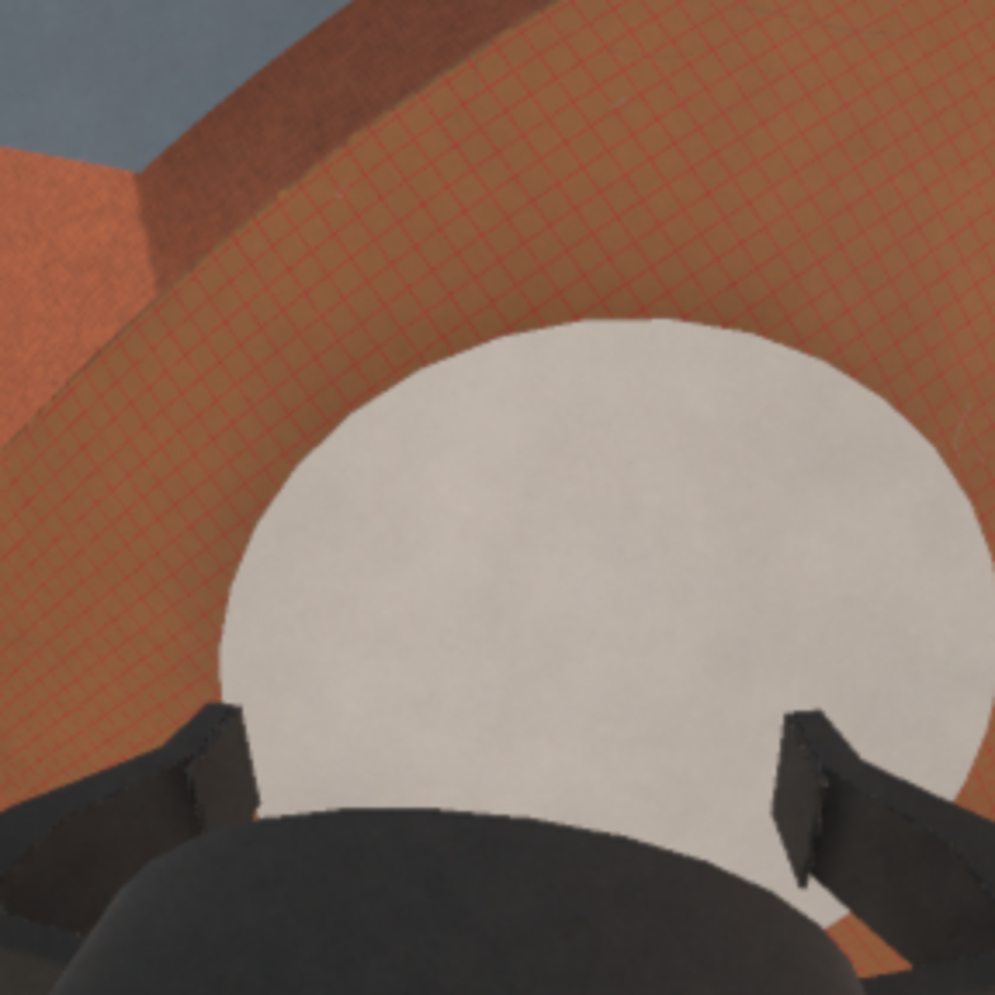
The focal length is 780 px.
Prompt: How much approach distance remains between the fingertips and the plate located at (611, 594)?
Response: approx. 4 inches

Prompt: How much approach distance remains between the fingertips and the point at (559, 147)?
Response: approx. 4 inches

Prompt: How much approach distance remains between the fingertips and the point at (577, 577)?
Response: approx. 4 inches

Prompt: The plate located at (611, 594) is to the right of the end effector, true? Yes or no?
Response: yes

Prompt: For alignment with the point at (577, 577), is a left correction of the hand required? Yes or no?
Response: no

